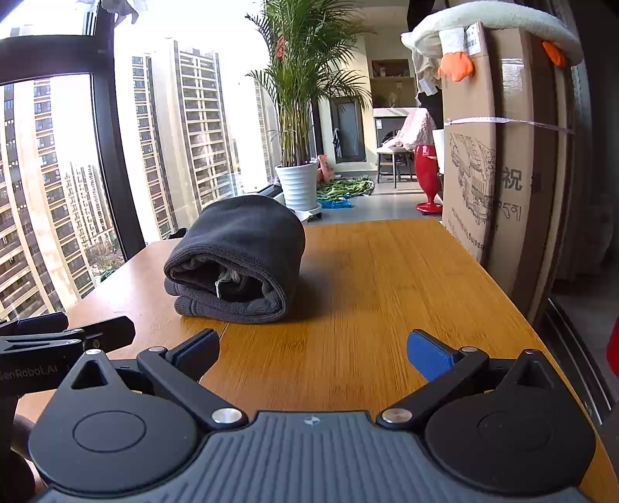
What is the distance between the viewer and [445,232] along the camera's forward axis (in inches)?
15.46

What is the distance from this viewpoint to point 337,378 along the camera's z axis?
184mm

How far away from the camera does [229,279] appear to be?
0.830 feet

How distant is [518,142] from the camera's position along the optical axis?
1.334ft

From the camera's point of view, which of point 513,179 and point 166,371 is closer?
point 166,371

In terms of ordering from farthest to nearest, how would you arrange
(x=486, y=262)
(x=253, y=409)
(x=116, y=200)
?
(x=116, y=200) → (x=486, y=262) → (x=253, y=409)

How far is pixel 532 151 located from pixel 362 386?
0.524m

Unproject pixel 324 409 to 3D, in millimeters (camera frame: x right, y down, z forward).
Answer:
(8, 89, 161)

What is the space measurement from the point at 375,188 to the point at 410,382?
3.059 m

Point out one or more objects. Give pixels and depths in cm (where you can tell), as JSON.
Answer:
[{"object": "tall cardboard box", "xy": [499, 166], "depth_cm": 45.4}, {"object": "plush toy", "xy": [491, 19]}]

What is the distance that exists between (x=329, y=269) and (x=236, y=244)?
13.1 cm

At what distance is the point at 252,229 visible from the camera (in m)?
0.261

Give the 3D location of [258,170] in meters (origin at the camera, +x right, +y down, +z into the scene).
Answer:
(-0.508, -0.880, 2.652)

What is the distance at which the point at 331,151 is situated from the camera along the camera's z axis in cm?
378.5

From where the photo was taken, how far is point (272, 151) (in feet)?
8.718

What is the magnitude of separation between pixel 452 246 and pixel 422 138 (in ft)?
9.332

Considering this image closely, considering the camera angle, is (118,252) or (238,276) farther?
(118,252)

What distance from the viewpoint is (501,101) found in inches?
15.37
